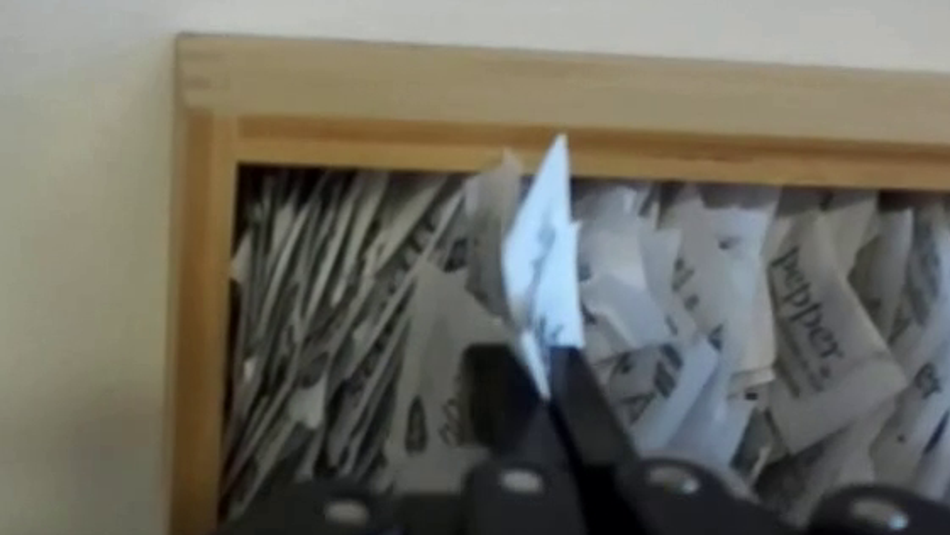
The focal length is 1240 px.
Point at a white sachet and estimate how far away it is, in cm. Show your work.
Location: (837, 376)
Edge pixels: (767, 264), (851, 424)
Span in the image = sqrt((851 - 767)**2 + (424 - 264)**2) = 181 px
Real span ~ 3.1 cm
Distance = focal length * real span / span in the image = 1240 * 3.1 / 181 = 21.2 cm
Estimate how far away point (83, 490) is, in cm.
26.9
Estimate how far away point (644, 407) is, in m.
0.204
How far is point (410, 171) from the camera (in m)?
0.199
